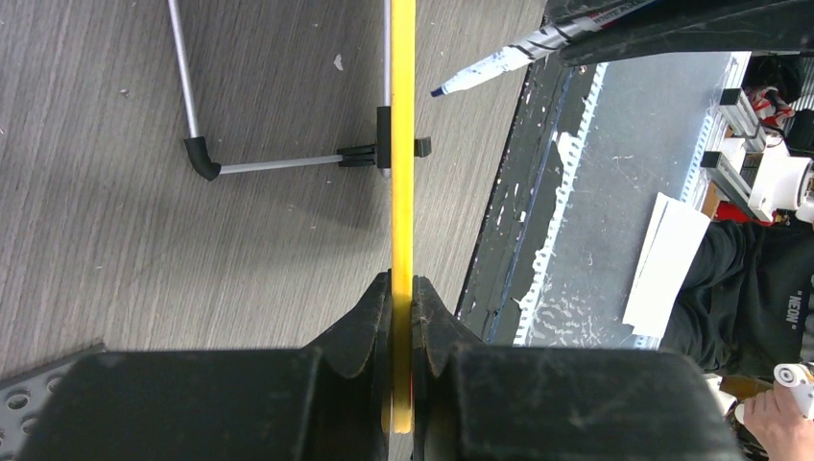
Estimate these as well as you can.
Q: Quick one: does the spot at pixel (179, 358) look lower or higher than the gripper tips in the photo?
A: The spot at pixel (179, 358) is lower in the photo.
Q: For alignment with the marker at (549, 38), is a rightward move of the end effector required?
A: Yep
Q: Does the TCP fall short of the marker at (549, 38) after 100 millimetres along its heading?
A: Nope
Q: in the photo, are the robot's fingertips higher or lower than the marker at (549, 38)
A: In the photo, the robot's fingertips appear lower than the marker at (549, 38).
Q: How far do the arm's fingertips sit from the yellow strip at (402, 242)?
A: The yellow strip at (402, 242) is 1.6 inches away.
